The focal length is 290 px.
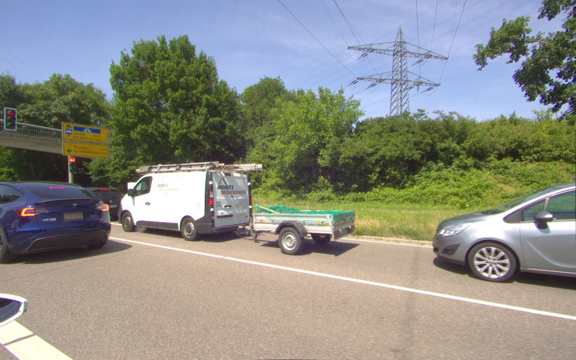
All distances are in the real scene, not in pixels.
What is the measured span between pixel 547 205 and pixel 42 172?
45905 millimetres

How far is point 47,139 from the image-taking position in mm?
29172

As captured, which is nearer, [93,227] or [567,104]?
[93,227]

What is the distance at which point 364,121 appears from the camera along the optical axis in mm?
20701

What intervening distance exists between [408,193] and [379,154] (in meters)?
2.72

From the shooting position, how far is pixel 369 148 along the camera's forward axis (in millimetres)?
18304

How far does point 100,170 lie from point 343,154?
88.4 feet

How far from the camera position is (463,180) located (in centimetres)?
1680

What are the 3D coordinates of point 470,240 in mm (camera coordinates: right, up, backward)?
(3015, -868, -4865)

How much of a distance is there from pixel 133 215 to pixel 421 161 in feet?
57.0

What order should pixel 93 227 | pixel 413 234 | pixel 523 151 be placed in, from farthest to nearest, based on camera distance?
1. pixel 523 151
2. pixel 413 234
3. pixel 93 227

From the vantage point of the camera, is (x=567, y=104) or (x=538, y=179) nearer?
(x=567, y=104)

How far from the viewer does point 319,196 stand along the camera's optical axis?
64.0 ft

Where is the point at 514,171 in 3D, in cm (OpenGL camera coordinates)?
(1286, 76, -1675)

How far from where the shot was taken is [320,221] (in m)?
6.38

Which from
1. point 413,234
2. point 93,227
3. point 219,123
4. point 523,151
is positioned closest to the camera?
point 93,227

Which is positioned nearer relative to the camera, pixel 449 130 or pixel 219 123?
pixel 449 130

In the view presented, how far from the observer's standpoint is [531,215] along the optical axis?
4.54 metres

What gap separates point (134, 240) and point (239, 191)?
3.15m

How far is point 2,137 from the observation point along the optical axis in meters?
27.7

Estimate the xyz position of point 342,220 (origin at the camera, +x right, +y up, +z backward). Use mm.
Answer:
(1202, -746, -6587)

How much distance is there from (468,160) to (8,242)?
2035 centimetres

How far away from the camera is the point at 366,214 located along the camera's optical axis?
10.8 m
